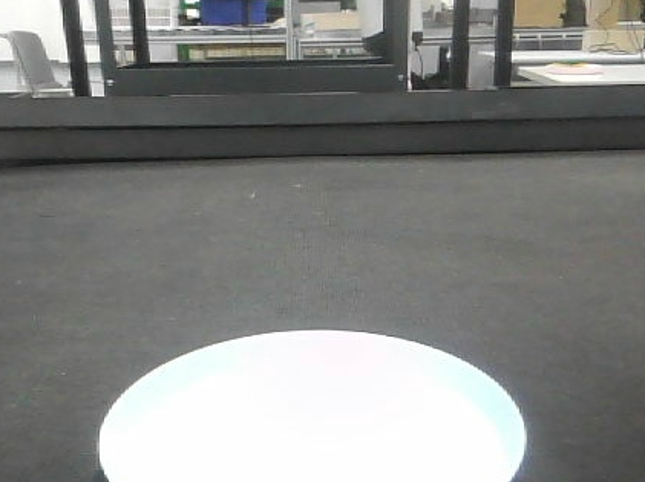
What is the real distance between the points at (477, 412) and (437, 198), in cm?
46.1
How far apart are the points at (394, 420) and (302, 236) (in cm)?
33.9
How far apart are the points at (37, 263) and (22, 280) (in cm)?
3.9
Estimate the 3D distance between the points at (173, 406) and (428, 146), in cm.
73.1
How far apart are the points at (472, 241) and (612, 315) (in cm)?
18.4
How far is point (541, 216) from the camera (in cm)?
71.3
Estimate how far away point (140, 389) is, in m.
0.363
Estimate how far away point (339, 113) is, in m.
0.986
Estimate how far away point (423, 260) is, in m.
0.608
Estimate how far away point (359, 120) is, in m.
0.988
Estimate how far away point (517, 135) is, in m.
0.990
